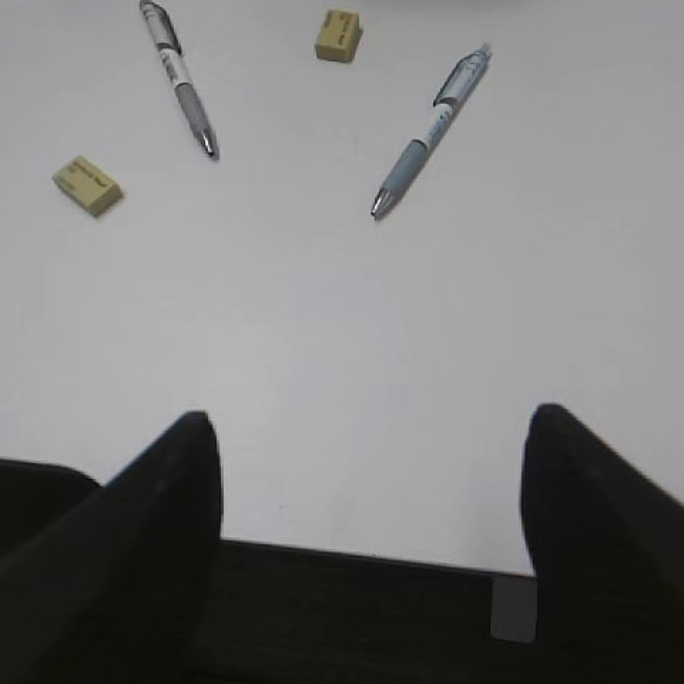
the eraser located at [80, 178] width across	2.1 cm
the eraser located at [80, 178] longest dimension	3.4 cm
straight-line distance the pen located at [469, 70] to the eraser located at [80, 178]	23.5 cm
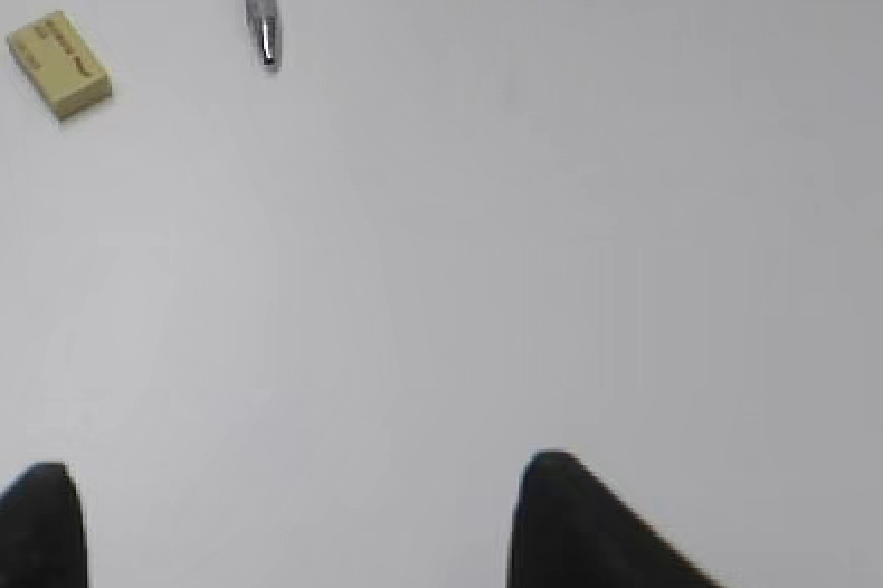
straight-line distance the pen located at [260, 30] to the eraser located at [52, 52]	7.0 cm
